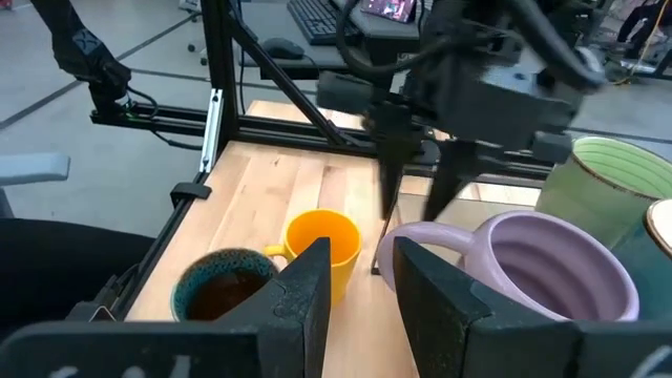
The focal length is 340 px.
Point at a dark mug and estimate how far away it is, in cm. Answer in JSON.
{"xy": [232, 272], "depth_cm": 35.4}
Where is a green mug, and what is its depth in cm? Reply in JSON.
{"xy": [601, 189], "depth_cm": 25.9}
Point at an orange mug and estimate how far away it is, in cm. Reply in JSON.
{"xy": [318, 224], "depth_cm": 42.3}
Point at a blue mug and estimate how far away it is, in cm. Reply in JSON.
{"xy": [643, 250], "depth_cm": 20.3}
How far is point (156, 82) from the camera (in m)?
2.654
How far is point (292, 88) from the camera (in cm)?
61.2
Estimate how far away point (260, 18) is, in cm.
109.0
